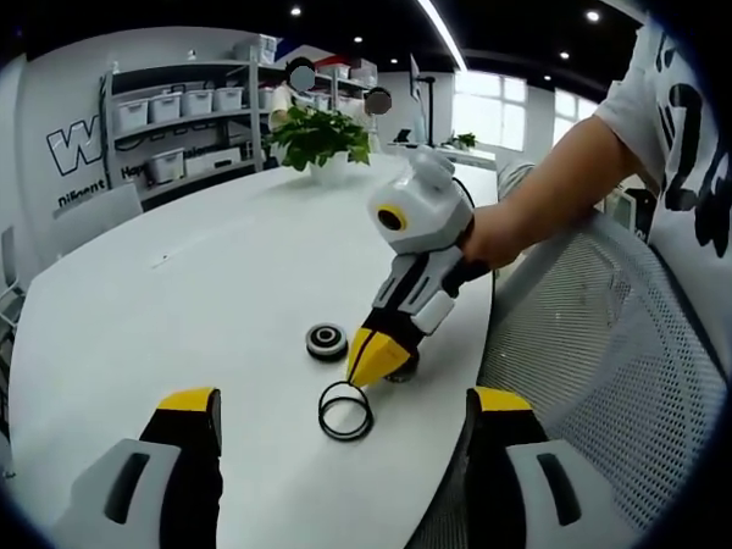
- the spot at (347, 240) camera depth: 493 mm
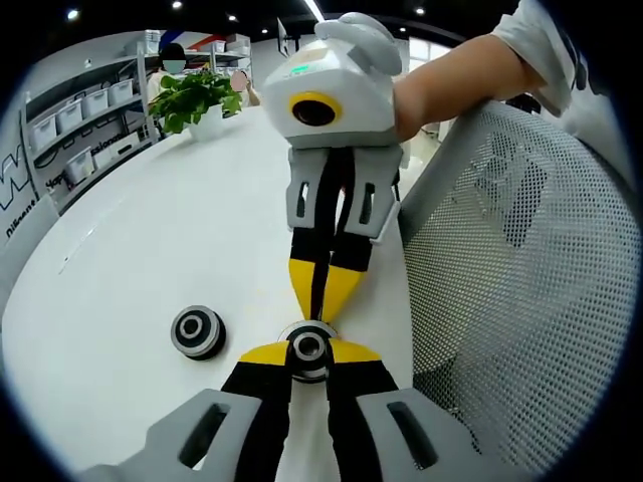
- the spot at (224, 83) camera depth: 527 mm
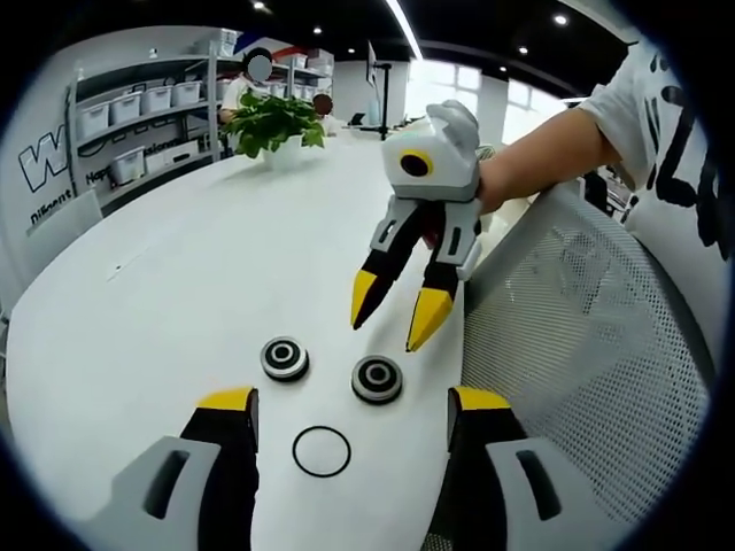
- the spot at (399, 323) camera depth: 259 mm
